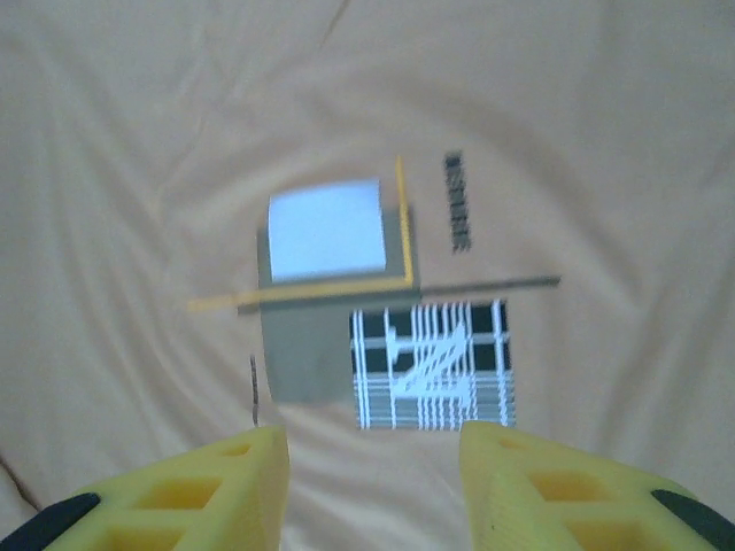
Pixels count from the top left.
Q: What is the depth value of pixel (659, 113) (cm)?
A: The range from the camera to pixel (659, 113) is 17.9 cm.
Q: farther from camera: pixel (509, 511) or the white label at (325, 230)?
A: As for pixel (509, 511) and the white label at (325, 230), the farther away is the white label at (325, 230).
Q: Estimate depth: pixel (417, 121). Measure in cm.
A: The camera sees pixel (417, 121) at a depth of 21.2 cm.
